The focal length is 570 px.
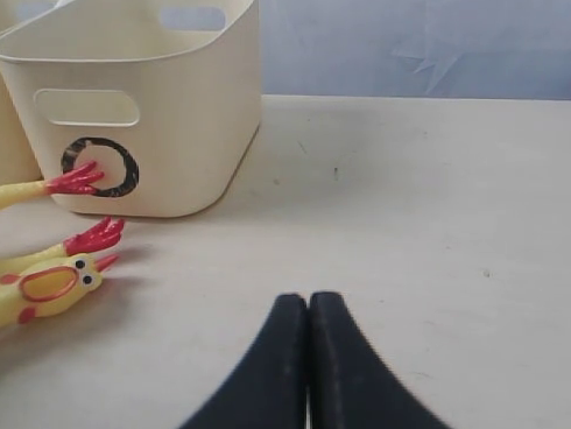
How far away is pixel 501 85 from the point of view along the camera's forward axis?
2.435 ft

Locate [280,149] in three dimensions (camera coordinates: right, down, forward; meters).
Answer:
(-0.005, -0.065, 0.577)

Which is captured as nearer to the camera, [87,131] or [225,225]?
[87,131]

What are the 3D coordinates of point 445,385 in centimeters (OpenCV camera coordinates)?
(9.1, 9.6, 32.9)

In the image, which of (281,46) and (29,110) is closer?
(29,110)

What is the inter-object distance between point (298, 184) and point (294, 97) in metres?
0.20

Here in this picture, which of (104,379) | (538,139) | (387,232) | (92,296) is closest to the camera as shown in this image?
(104,379)

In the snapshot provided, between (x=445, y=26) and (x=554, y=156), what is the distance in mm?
271

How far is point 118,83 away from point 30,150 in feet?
0.56

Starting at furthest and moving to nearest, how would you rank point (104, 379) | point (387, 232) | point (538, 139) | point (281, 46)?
point (281, 46), point (538, 139), point (387, 232), point (104, 379)

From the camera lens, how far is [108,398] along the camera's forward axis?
0.34 metres

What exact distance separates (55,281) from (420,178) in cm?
30.8

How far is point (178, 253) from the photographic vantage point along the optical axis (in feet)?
1.47

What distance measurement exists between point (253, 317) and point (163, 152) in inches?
5.80

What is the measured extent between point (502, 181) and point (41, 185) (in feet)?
1.25

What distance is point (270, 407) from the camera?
77 mm

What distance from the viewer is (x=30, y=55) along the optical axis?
1.570ft

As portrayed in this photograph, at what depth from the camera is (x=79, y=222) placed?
0.49 m

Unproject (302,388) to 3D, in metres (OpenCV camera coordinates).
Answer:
(0.003, 0.027, 0.091)

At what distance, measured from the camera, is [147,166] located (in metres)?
0.45

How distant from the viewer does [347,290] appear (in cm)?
39.8

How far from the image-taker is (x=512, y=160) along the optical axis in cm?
52.6

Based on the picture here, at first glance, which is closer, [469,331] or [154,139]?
[469,331]
